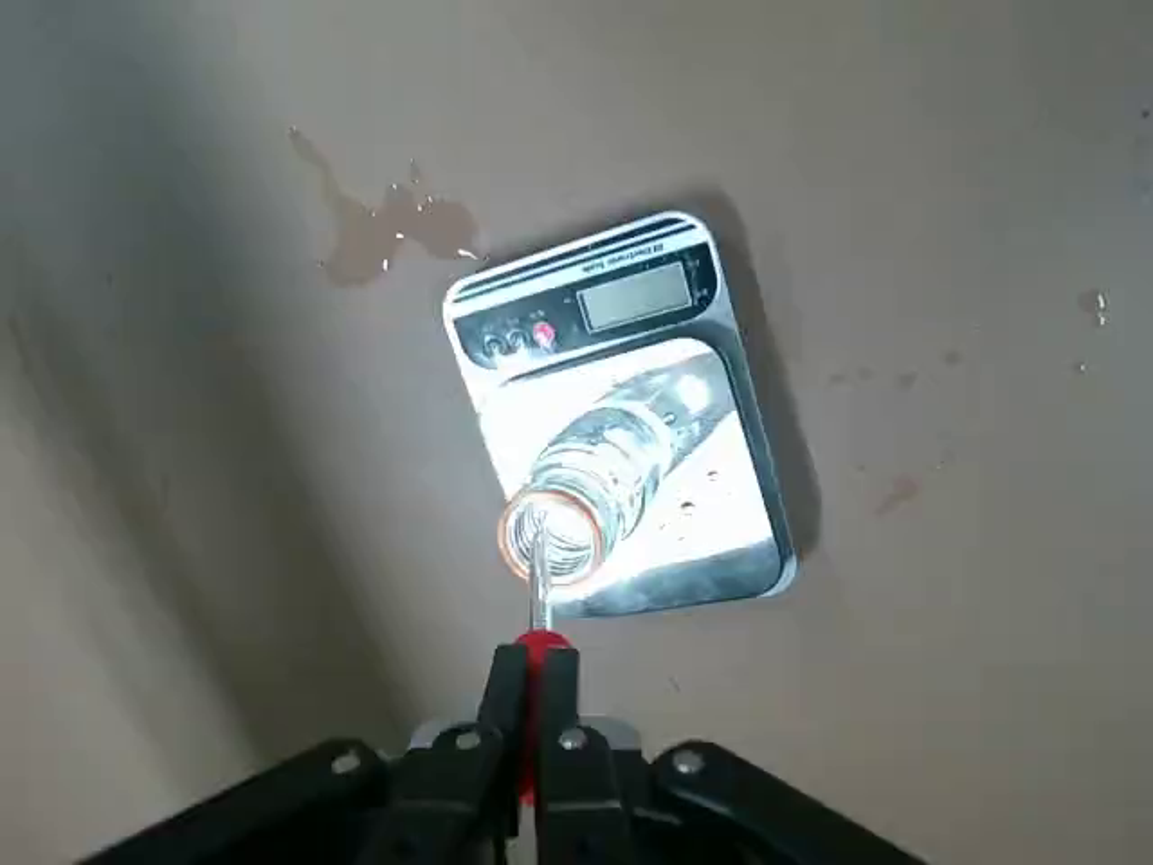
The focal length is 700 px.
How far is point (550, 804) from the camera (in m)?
0.09
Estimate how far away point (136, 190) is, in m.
0.42
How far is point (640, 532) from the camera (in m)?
0.36
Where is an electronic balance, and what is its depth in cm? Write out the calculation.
Location: (622, 413)
Edges: (571, 242), (663, 609)
Size in pixels = sqrt((663 - 571)^2 + (609 - 242)^2) = 378 px
Actual size: about 19.9 cm
Depth = focal length * actual size / size in pixels = 700 * 19.9 / 378 = 36.9 cm
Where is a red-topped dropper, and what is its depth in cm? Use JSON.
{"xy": [534, 613], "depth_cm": 18.5}
